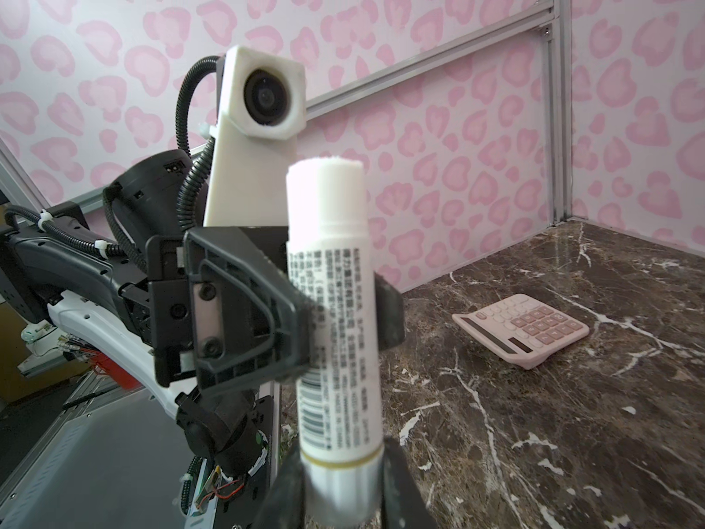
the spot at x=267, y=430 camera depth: 0.46 m
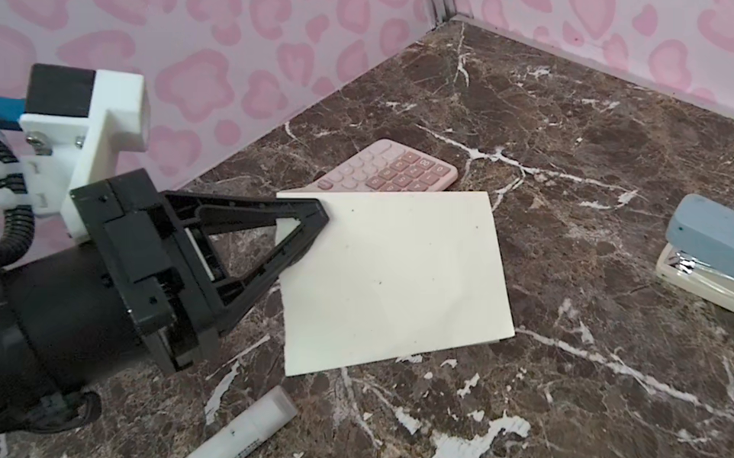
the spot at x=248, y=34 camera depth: 0.73 m
